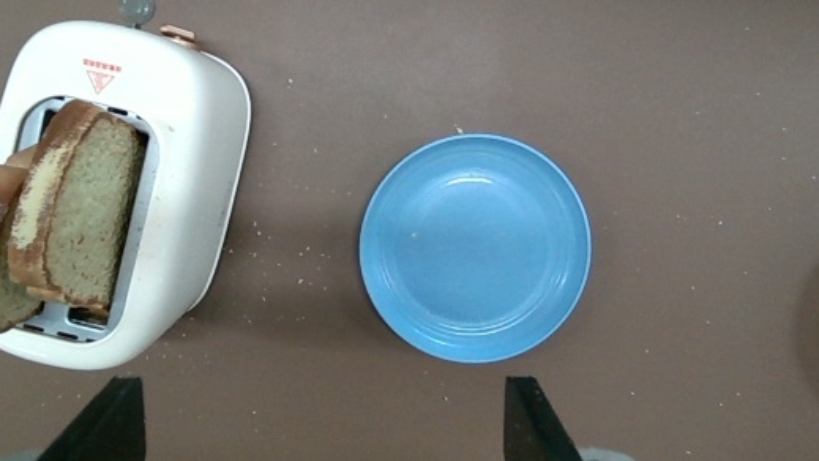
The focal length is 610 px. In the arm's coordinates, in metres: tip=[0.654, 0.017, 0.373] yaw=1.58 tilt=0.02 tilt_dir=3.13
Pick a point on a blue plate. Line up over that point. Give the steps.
Blue plate: pixel (474, 234)
Going straight down, the gripper lands at: (354, 198)
Gap right in the picture ≈ 0.105 m
Gap up in the picture ≈ -0.033 m
Picture right, in the arm's axes = (cos(yaw), sin(yaw)) = (cos(1.58), sin(1.58)) = (-0.009, 1.000)
Picture up, in the arm's axes = (-sin(yaw), cos(yaw)) = (-1.000, -0.009)
Move = gap right · picture right + gap up · picture up = 0.105 · (-0.009, 1.000) + (-0.033) · (-1.000, -0.009) = (0.032, 0.105) m
New position = tip + move = (0.654, 0.017) + (0.032, 0.105) = (0.686, 0.122) m
Distance to move = √(0.032² + 0.105²) = 0.110 m
Lined up to begin with (within 0.02 m)? 0.110 ≥ 0.02, so no
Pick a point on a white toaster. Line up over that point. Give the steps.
White toaster: pixel (172, 89)
Going straight down, the gripper lands at: (354, 198)
Gap right in the picture ≈ -0.107 m
Gap up in the picture ≈ 0.093 m
Picture right, in the arm's axes = (cos(yaw), sin(yaw)) = (cos(1.58), sin(1.58)) = (-0.009, 1.000)
Picture up, in the arm's axes = (-sin(yaw), cos(yaw)) = (-1.000, -0.009)
Move = gap right · picture right + gap up · picture up = -0.107 · (-0.009, 1.000) + 0.093 · (-1.000, -0.009) = (-0.092, -0.108) m
New position = tip + move = (0.654, 0.017) + (-0.092, -0.108) = (0.562, -0.091) m
Distance to move = √((-0.092)² + (-0.108)²) = 0.142 m
Lined up to begin with (within 0.02 m)? 0.142 ≥ 0.02, so no
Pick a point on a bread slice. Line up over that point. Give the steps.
Bread slice: pixel (70, 221)
Going straight down, the gripper lands at: (354, 198)
Gap right in the picture ≈ -0.143 m
Gap up in the picture ≈ 0.022 m (measured parallel to the ground, though from here the point appears below the landing spot)
Picture right, in the arm's axes = (cos(yaw), sin(yaw)) = (cos(1.58), sin(1.58)) = (-0.009, 1.000)
Picture up, in the arm's axes = (-sin(yaw), cos(yaw)) = (-1.000, -0.009)
Move = gap right · picture right + gap up · picture up = -0.143 · (-0.009, 1.000) + 0.022 · (-1.000, -0.009) = (-0.021, -0.143) m
New position = tip + move = (0.654, 0.017) + (-0.021, -0.143) = (0.633, -0.126) m
Distance to move = √((-0.021)² + (-0.143)²) = 0.145 m
Lined up to begin with (within 0.02 m)? 0.145 ≥ 0.02, so no
